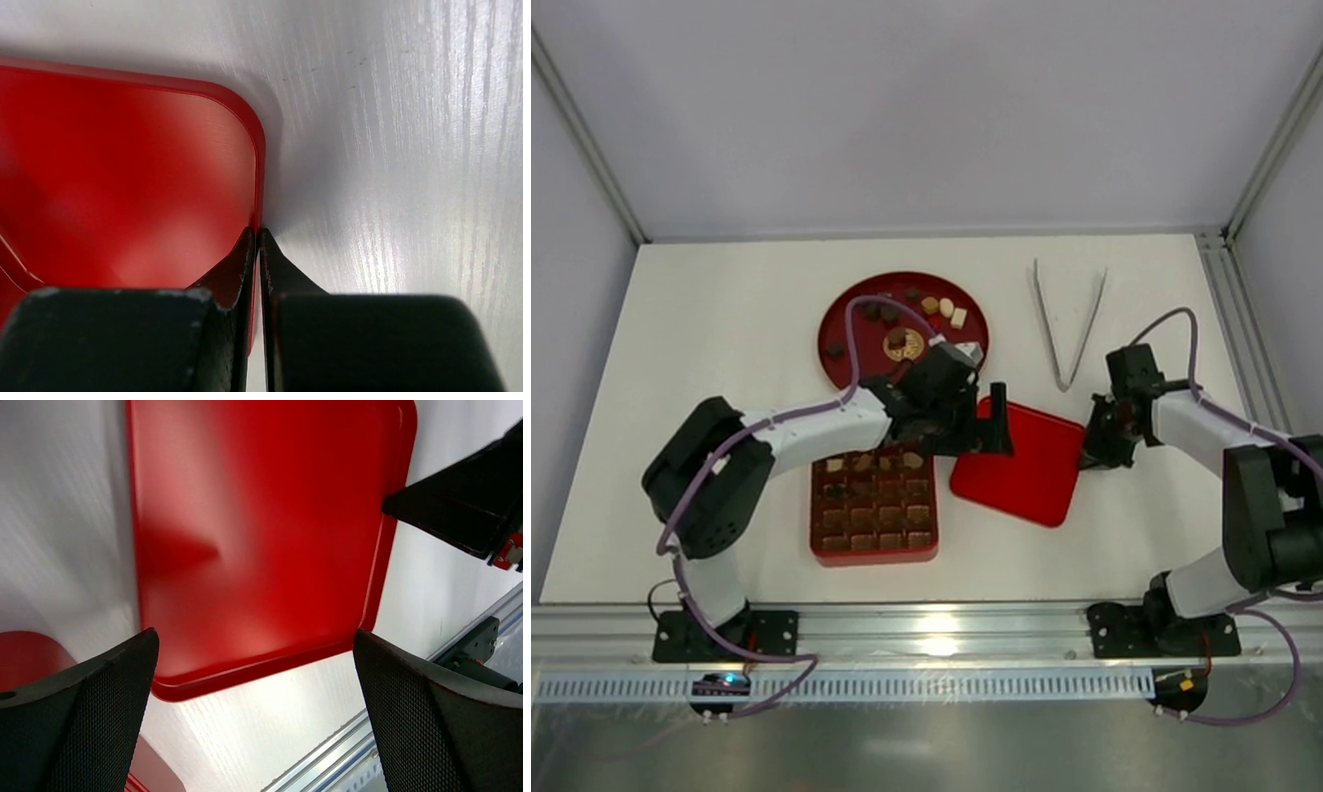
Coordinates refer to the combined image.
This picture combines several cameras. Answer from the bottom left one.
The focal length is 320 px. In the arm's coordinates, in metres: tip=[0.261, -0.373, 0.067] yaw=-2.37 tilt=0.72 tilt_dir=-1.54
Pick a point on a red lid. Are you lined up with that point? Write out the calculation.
Red lid: pixel (261, 522)
Where the gripper would land if lowered straight down: (211, 601)
Gap right in the image ≈ 0.033 m
Gap up in the image ≈ 0.044 m
Image right, in the arm's axes = (cos(yaw), sin(yaw)) = (cos(-2.37), sin(-2.37)) = (-0.717, -0.697)
Image up, in the arm's axes = (-sin(yaw), cos(yaw)) = (0.697, -0.717)
Move = gap right * image right + gap up * image up = 0.033 * (-0.717, -0.697) + 0.044 * (0.697, -0.717) = (0.007, -0.055) m
New position = tip + move = (0.261, -0.373) + (0.007, -0.055) = (0.268, -0.428) m
Distance to move = sqrt(0.007^2 + (-0.055)^2) = 0.055 m
Lined up (within 0.02 m)? 0.055 >= 0.02, so no
